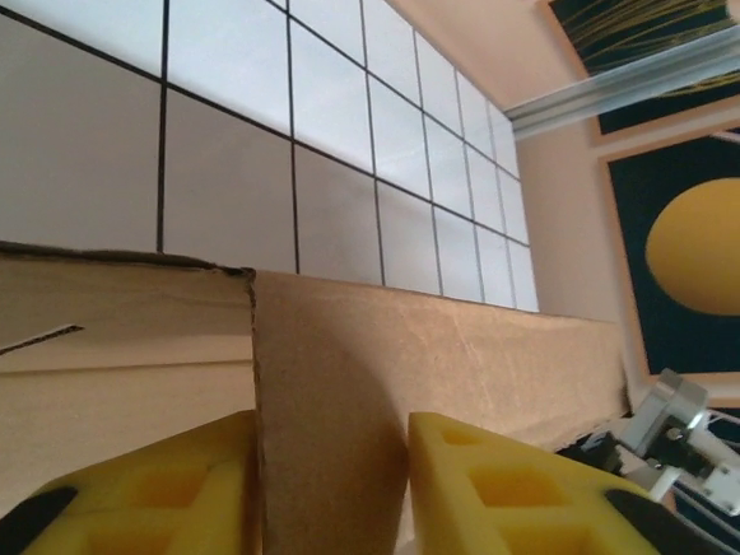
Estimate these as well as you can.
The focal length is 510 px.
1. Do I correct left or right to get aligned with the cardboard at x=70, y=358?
Left
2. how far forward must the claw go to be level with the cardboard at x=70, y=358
9.1 cm
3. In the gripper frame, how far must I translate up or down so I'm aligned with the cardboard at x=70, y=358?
Down 5.5 cm
